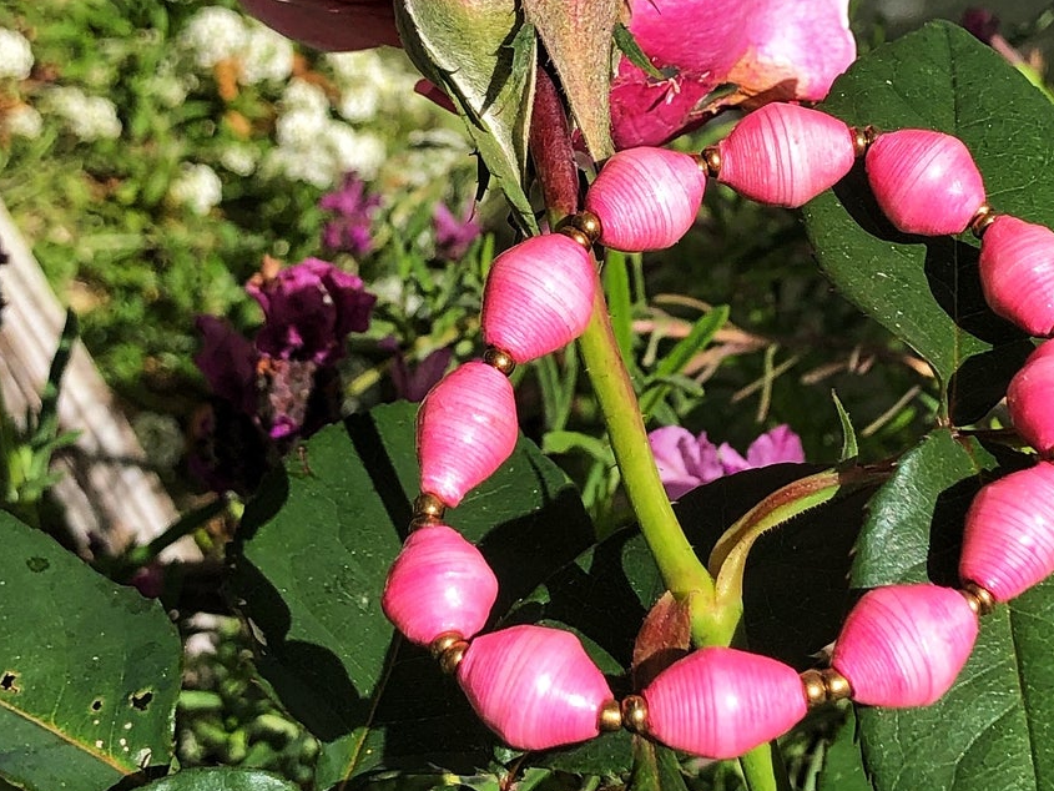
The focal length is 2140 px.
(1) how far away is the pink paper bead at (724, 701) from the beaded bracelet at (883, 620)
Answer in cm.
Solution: Roughly 2.0cm
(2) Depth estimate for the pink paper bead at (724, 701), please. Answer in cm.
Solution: Roughly 19.2cm
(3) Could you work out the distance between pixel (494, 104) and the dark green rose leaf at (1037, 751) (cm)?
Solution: Roughly 8.3cm
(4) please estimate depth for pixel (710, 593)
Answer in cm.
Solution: Roughly 20.9cm
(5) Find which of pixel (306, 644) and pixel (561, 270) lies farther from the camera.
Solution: Pixel (306, 644)
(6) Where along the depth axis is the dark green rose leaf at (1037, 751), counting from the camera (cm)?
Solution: Roughly 20.6cm
